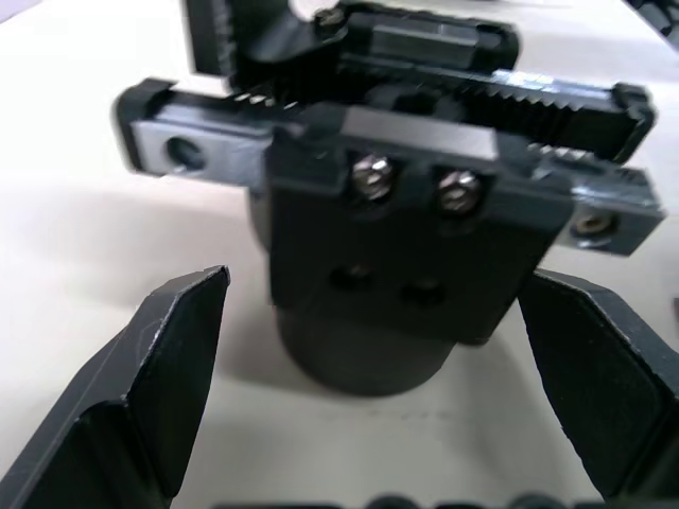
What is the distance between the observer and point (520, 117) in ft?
0.24

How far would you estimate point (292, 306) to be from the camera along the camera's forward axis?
7.4 centimetres

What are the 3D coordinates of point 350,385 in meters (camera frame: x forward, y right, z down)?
(0.088, 0.002, 0.028)

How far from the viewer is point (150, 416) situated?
2.35 inches

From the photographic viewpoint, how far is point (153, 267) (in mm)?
105

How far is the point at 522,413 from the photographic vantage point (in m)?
0.09

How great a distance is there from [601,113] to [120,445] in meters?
0.09

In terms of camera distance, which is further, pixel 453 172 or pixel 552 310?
pixel 552 310

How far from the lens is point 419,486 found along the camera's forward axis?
3.07 inches

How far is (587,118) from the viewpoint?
74 mm

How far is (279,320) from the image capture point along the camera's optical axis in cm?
9.6

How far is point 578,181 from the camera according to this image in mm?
61

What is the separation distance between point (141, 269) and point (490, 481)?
0.300ft

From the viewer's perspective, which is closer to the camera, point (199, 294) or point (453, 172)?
point (453, 172)

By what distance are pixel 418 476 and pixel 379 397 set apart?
0.02 meters

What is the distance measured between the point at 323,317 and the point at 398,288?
1.6 cm

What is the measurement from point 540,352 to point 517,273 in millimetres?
28

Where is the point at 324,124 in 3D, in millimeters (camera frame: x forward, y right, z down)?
(59, -2, -18)

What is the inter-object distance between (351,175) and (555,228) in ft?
0.10

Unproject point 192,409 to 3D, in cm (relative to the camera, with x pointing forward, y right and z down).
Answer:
(7.3, -2.6, 2.7)
